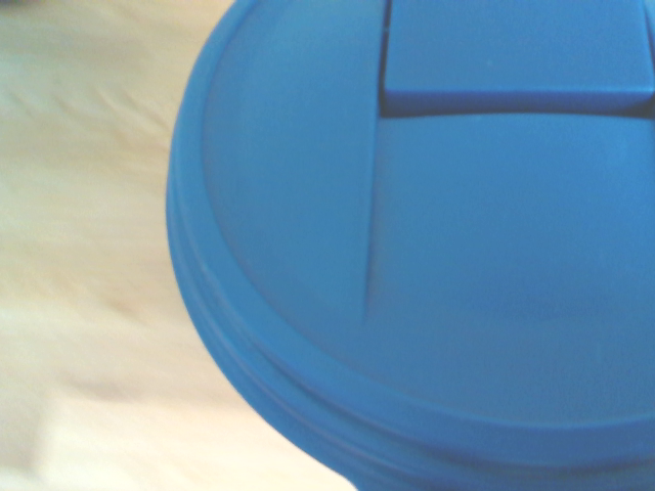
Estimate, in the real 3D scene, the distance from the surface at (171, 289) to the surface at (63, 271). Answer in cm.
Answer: approx 7.7 centimetres
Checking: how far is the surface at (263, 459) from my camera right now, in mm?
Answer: The depth is 384 millimetres.
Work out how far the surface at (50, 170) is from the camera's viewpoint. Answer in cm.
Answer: Depth: 46.8 centimetres.
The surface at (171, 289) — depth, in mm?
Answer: I'd say 430 millimetres.
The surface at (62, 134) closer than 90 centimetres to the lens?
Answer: Yes
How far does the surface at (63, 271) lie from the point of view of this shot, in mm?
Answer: About 435 millimetres from the camera.
